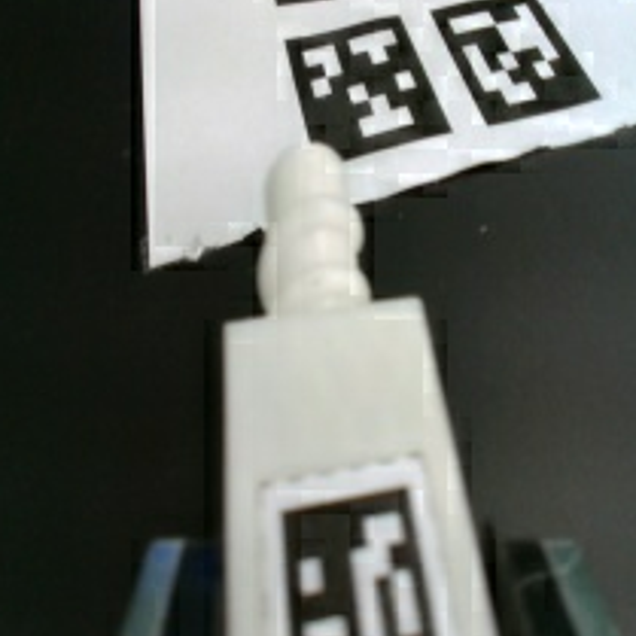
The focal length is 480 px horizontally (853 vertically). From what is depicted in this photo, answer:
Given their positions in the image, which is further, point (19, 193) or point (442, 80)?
point (442, 80)

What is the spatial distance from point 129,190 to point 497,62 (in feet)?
0.443

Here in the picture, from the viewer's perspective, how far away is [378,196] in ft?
0.492

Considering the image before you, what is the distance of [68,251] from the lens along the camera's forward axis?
138 mm

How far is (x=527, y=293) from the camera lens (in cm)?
13.5

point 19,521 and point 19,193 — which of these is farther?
point 19,193

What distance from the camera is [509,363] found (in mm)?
125

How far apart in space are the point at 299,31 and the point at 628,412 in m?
0.133

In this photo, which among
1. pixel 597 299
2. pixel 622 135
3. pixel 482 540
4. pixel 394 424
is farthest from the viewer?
pixel 622 135

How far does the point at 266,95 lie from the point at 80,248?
0.067 metres

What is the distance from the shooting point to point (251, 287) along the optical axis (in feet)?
0.440

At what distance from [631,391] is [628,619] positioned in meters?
0.037

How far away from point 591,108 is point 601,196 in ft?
0.099

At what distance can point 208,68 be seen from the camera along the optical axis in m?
0.176

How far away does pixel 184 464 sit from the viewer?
0.367 ft

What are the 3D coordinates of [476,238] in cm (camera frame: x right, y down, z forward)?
(4.8, -1.3, 14.4)

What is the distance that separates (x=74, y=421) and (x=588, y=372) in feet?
0.423

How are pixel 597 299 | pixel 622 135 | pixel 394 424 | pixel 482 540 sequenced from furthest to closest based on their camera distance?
pixel 622 135
pixel 597 299
pixel 482 540
pixel 394 424

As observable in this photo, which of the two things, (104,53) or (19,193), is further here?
(104,53)

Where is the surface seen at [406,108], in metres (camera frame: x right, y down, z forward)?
(0.031, -0.042, 0.169)

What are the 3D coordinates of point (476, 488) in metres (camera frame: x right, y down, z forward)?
(0.037, 0.022, 0.110)

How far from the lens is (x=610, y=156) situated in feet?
0.528

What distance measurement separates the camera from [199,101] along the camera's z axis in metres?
0.168
